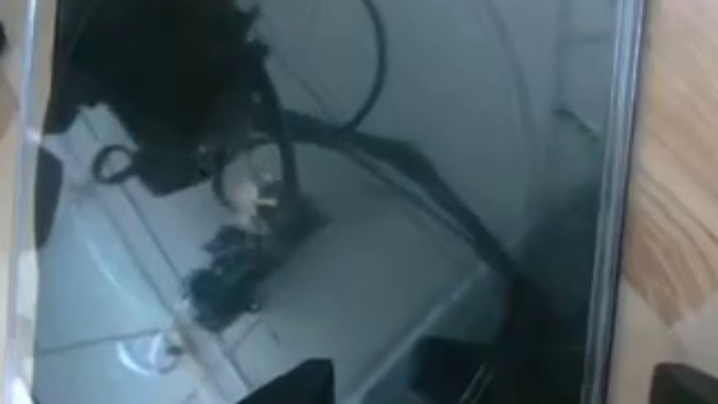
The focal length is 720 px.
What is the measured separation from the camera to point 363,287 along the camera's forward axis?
0.446ft

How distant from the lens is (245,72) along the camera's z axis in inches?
6.15

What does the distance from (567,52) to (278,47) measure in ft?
0.20

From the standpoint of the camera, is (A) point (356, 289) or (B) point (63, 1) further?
(B) point (63, 1)

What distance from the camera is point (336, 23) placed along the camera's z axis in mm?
144

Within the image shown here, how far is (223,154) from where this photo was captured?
15.8 centimetres

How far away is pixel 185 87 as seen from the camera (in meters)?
0.17

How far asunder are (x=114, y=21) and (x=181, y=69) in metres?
0.03

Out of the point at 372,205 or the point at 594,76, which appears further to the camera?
the point at 372,205

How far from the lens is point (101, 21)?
0.601 feet

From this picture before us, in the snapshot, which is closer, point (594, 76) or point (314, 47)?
point (594, 76)

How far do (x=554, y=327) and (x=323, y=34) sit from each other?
72 mm

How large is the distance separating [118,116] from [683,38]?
0.414 feet

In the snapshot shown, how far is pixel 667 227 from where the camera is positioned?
0.11m

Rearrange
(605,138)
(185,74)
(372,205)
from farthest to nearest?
(185,74)
(372,205)
(605,138)

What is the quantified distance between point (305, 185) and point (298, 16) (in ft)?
0.11

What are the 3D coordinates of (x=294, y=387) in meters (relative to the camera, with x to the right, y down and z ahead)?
(-0.008, 0.024, 0.093)

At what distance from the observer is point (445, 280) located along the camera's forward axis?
0.414ft

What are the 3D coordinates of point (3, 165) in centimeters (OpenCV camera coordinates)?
(-9.4, -0.9, 20.3)

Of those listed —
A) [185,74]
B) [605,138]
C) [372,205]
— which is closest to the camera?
[605,138]

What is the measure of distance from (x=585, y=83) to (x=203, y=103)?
0.08 meters

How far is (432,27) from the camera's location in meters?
0.13

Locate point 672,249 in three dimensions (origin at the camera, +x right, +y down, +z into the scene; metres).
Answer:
(0.048, 0.007, 0.105)
